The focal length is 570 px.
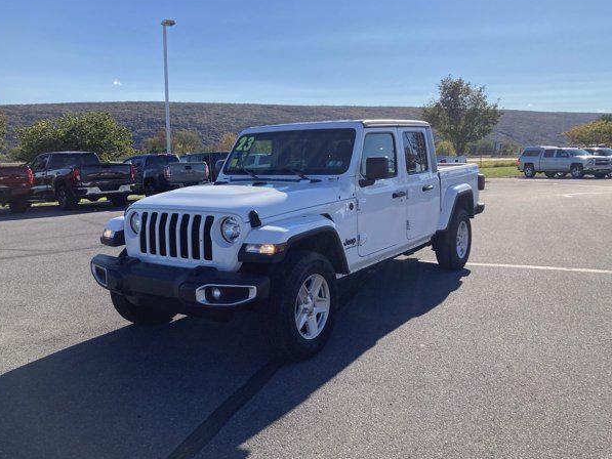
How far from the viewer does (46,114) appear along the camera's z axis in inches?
2960

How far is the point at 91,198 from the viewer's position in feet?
55.9

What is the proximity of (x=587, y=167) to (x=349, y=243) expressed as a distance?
3063cm

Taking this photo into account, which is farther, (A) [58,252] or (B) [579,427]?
(A) [58,252]

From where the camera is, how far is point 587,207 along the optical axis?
16159 millimetres

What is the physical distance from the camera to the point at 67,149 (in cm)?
3096

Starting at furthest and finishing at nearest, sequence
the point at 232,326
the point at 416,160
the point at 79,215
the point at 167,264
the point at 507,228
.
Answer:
1. the point at 79,215
2. the point at 507,228
3. the point at 416,160
4. the point at 232,326
5. the point at 167,264

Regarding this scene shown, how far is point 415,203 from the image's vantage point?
6.46m

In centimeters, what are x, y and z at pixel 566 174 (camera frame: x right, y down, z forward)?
(1652, -348, 3627)

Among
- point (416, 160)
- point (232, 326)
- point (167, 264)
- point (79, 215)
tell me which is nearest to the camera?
point (167, 264)

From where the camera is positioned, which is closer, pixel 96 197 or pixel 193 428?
pixel 193 428

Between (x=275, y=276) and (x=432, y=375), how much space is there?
1.40 metres

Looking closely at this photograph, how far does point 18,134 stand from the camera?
32.4 m

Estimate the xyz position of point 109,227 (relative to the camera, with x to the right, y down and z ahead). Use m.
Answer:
(-1.79, -0.01, 5.14)

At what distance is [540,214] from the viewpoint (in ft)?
47.5

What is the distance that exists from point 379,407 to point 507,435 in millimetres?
808

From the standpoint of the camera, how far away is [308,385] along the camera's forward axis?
4.14 meters

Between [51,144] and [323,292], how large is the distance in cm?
2990

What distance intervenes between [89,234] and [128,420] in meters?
8.84

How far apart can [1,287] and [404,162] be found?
5.21 metres

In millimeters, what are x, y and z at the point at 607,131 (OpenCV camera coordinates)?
(30681, -9966, 58233)

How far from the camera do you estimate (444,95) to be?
4253cm

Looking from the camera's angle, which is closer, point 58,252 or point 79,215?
point 58,252
